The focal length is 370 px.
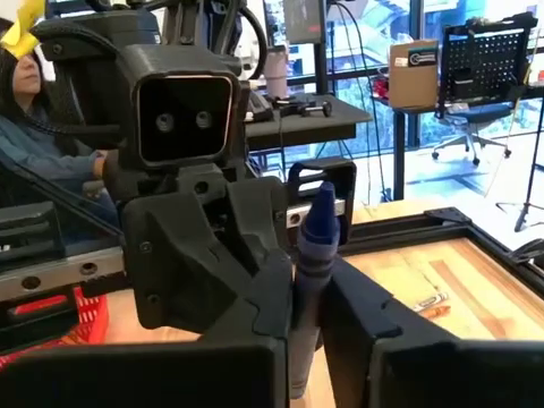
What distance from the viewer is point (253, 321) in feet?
0.210

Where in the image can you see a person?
(16,113)

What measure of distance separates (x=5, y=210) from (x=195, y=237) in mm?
72

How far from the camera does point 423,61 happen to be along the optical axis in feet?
6.661

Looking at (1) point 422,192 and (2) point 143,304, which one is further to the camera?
(1) point 422,192

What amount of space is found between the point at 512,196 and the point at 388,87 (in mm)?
1265

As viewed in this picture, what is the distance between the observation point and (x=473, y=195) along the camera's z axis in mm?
2723

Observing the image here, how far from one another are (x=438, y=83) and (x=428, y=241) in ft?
5.711

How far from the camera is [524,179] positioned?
284.4 centimetres

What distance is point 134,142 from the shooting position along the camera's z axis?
16.6cm

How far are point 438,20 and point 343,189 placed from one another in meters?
3.782

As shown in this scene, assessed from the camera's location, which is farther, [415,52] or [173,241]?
[415,52]

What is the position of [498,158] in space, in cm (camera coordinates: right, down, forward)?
(209.4, -42.5, 335.0)

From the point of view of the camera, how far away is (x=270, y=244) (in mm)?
149

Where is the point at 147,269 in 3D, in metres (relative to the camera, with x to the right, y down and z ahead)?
(-0.049, 0.026, 0.147)

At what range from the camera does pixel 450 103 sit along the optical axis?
6.722ft

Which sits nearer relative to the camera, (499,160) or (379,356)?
(379,356)

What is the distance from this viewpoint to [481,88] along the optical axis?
79.08 inches
